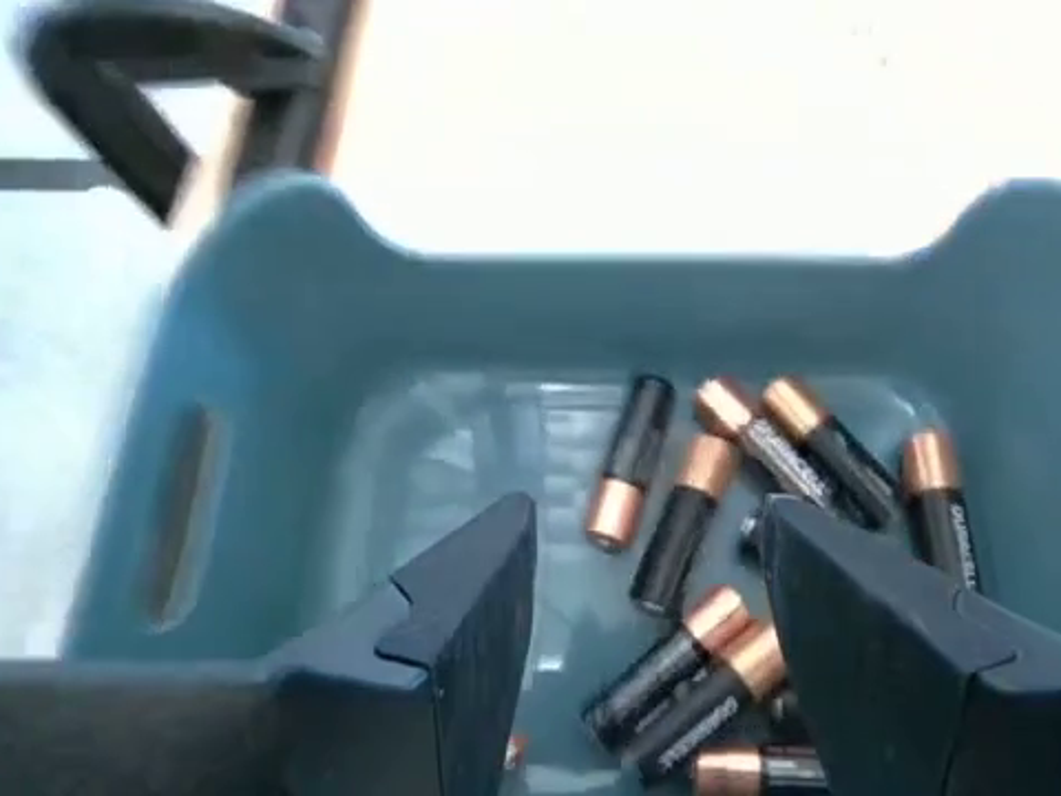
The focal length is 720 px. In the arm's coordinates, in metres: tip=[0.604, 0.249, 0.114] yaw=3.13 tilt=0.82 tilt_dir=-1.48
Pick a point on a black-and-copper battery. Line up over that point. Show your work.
Black-and-copper battery: at (622, 708)
Spot straight below the gripper: (666, 625)
Offset right in the image ≈ -0.012 m
Offset up in the image ≈ -0.019 m
Image right, in the arm's axes = (cos(yaw), sin(yaw)) = (cos(3.13), sin(3.13)) = (-1.000, 0.012)
Image up, in the arm's axes = (-sin(yaw), cos(yaw)) = (-0.012, -1.000)
Move = offset right × image right + offset up × image up = -0.012 × (-1.000, 0.012) + (-0.019) × (-0.012, -1.000) = (0.012, 0.019) m
Target = tip + move = (0.604, 0.249) + (0.012, 0.019) = (0.616, 0.268) m
Distance to move = √(0.012² + 0.019²) = 0.022 m
Lined up before the move (within 0.02 m)? 0.022 ≥ 0.02, so no
